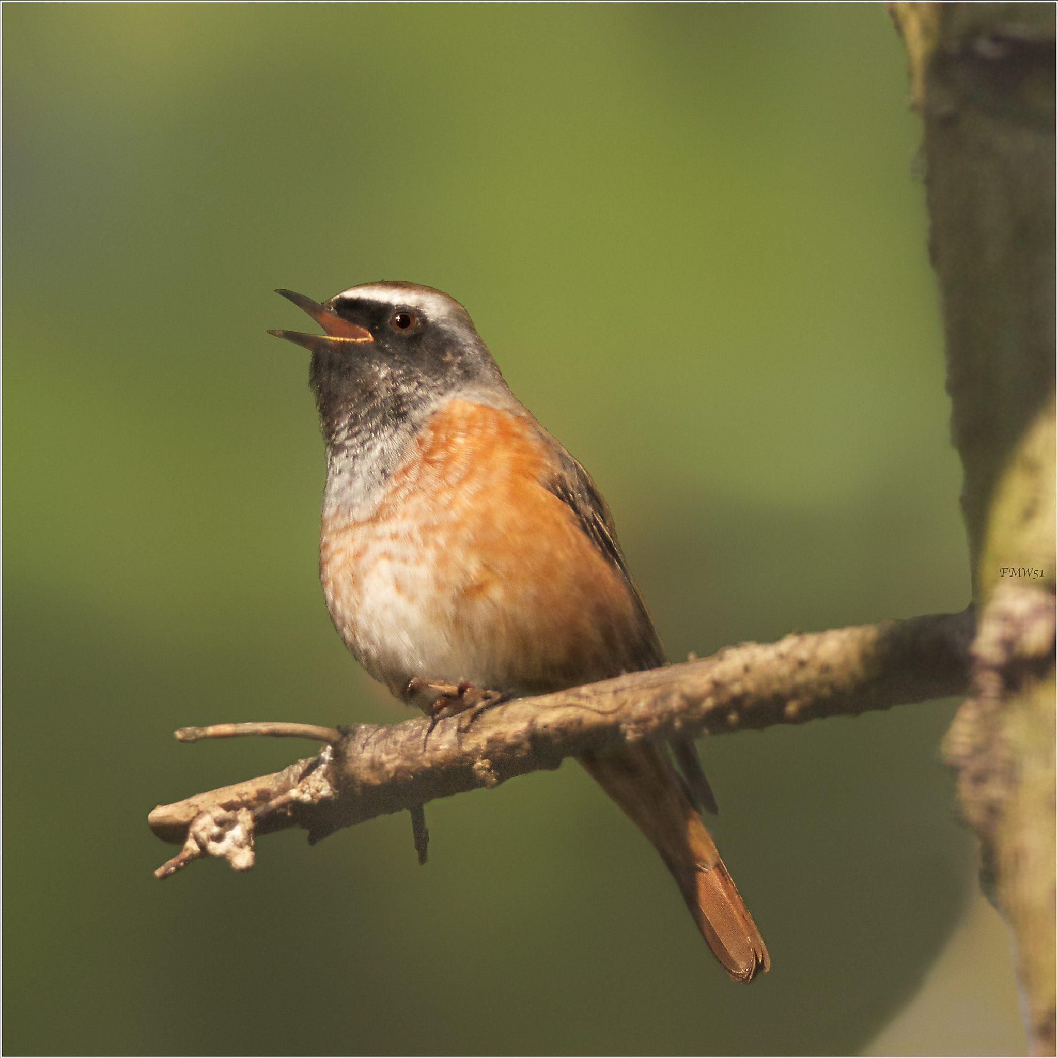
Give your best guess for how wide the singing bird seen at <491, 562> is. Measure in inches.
Roughly 1.9 in

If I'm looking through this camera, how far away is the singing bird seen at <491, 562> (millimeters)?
Roughly 219 mm

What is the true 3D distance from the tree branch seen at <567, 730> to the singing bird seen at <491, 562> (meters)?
Roughly 0.038 m

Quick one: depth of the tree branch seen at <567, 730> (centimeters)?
Roughly 19.1 cm

